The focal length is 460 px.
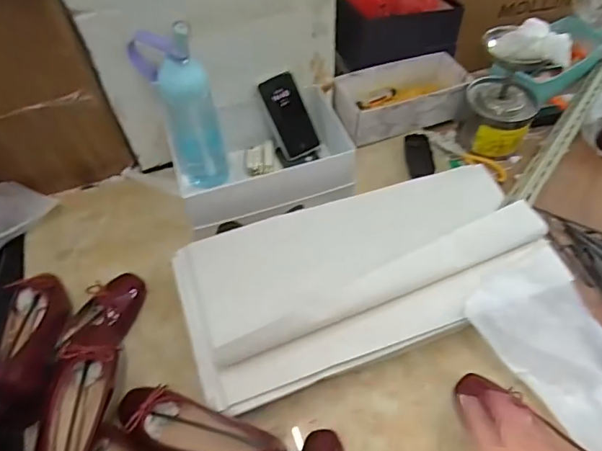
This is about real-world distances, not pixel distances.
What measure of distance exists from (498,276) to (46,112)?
30.99 inches

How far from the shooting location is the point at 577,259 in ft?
2.582

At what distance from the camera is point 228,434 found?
62.2 centimetres

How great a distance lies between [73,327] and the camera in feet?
2.314

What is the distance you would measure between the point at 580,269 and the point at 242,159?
0.657 metres

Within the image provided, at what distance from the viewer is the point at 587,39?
1027 mm

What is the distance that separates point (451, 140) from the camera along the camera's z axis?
958 mm

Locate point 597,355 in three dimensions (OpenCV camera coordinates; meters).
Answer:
(0.438, 0.192, 0.649)

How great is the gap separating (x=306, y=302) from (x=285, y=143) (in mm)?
390

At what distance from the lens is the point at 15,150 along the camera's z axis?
0.802 meters

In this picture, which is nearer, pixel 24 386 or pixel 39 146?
pixel 24 386

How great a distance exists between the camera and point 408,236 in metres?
0.665

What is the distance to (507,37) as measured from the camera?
0.769 meters

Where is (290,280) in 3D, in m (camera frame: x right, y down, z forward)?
(-0.013, 0.077, 0.641)

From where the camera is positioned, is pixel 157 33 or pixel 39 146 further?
pixel 39 146

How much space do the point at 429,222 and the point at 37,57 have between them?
2.170 ft

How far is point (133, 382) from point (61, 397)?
4.43 inches

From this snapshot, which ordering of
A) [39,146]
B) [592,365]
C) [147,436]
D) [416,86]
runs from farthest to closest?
[416,86], [39,146], [592,365], [147,436]

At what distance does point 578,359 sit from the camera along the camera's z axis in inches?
25.25

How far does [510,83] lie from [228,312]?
0.663 metres

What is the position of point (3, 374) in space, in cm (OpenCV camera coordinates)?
(-35.3, 17.7, 56.4)

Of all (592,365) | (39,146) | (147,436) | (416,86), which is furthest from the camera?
(416,86)

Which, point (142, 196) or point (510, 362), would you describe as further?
point (142, 196)
